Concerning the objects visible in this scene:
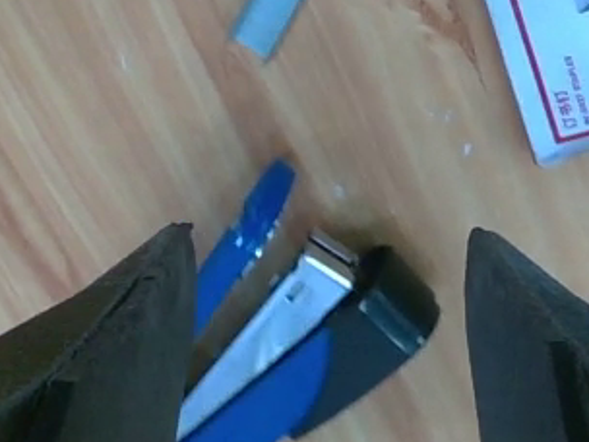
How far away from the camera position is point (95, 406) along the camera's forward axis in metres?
0.088

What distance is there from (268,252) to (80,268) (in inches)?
2.72

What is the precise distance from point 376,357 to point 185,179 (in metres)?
0.080

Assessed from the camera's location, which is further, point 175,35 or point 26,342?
point 175,35

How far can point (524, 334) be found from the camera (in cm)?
10.3

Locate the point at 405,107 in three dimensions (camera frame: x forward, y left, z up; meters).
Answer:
(0.230, -0.031, 0.032)

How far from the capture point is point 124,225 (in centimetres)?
27.7

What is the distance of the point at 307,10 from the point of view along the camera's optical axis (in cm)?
22.5

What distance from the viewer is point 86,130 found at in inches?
10.37

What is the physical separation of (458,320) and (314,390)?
48mm

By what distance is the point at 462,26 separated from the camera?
0.215 metres

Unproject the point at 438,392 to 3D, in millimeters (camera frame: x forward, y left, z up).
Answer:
(272, -47, -55)

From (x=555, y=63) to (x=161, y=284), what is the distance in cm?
12.5

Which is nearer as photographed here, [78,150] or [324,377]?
[324,377]

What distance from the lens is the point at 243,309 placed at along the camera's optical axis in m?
0.278

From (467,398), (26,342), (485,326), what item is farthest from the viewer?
(467,398)

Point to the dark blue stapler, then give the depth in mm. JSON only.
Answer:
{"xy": [285, 346], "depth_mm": 250}

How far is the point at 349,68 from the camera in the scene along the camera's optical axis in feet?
0.753
